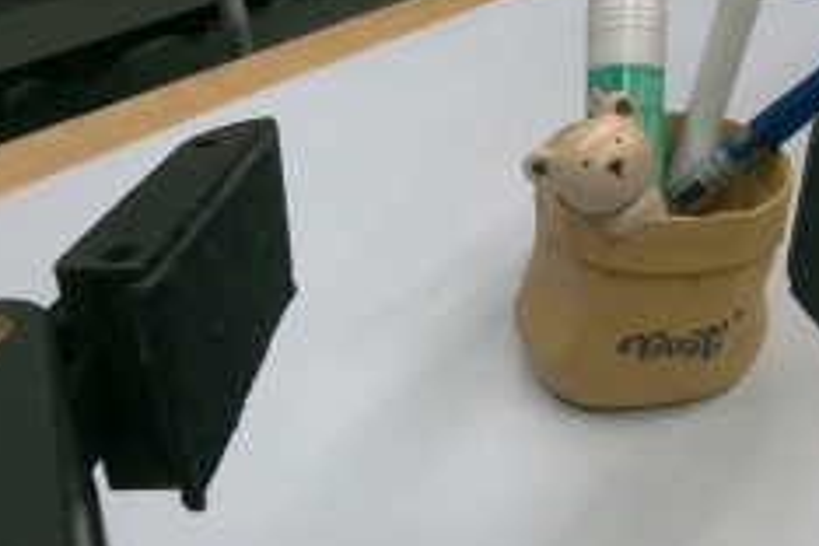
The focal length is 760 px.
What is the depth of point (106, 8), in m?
1.72
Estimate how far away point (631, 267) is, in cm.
22.0
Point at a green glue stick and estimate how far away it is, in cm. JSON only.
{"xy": [628, 8], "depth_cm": 24.2}
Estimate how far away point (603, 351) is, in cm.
23.6
